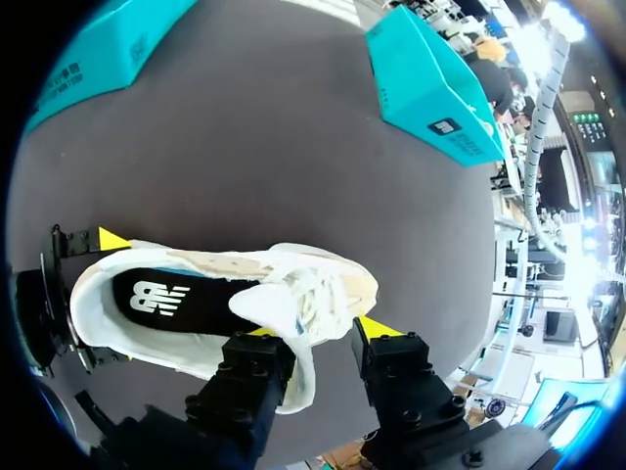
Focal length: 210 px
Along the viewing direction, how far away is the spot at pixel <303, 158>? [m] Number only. 0.240
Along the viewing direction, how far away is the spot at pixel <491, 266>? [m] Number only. 0.598
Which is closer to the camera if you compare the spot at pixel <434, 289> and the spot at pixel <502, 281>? spot at pixel <434, 289>
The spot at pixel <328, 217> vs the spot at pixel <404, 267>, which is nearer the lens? spot at pixel <328, 217>
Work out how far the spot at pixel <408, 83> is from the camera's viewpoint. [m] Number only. 0.242
